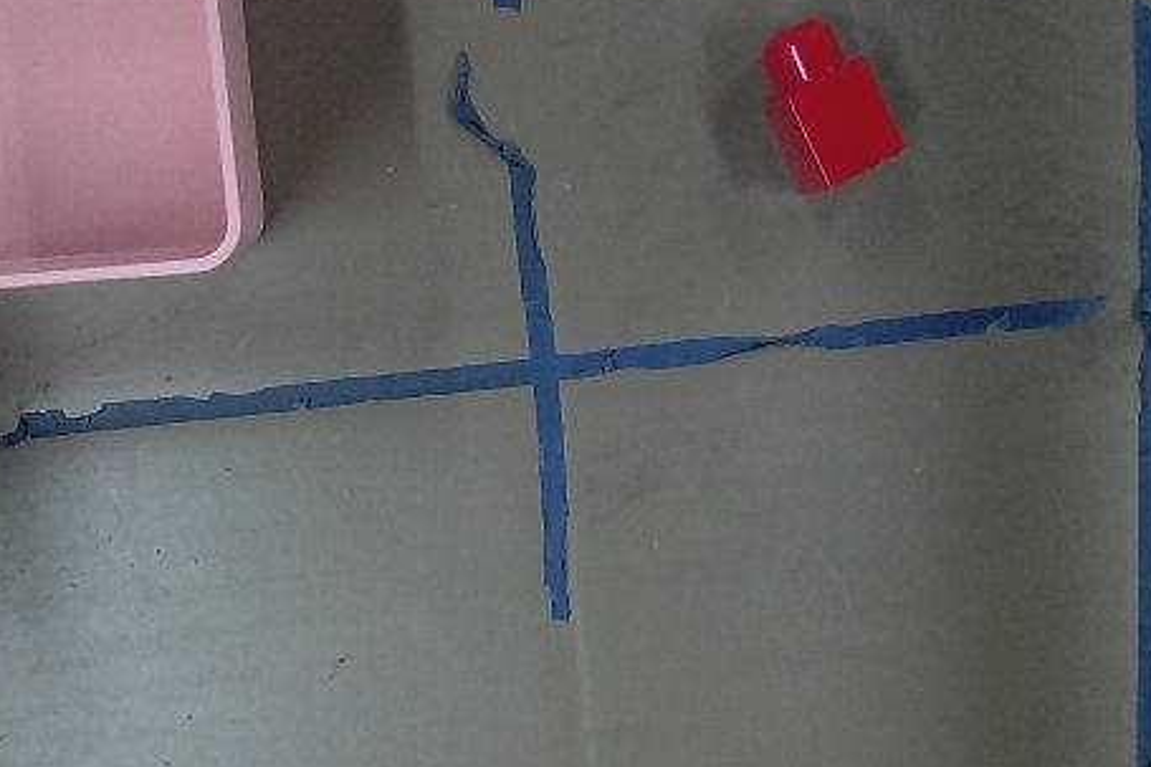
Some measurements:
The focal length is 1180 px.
Input: Find the red block. Give the pixel, then the depth in centimeters. It may not be in the frame, in which case answer unknown.
Output: (830, 102), 41 cm
